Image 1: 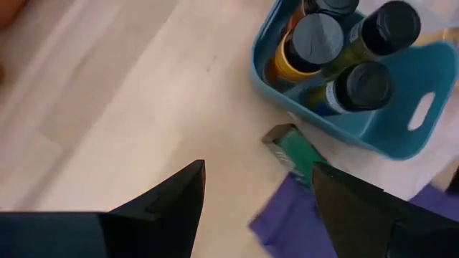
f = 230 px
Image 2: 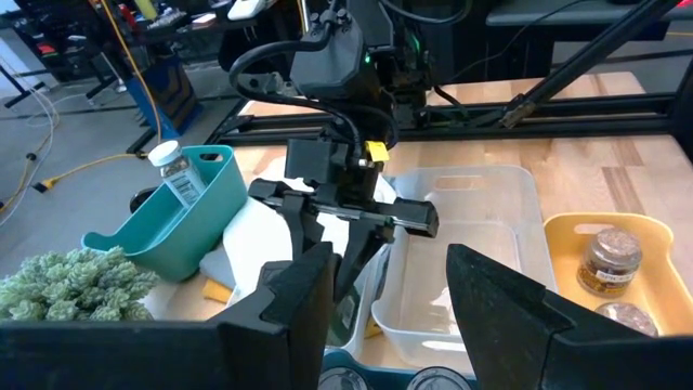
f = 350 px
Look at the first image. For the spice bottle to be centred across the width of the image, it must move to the left.
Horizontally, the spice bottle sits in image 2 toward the left.
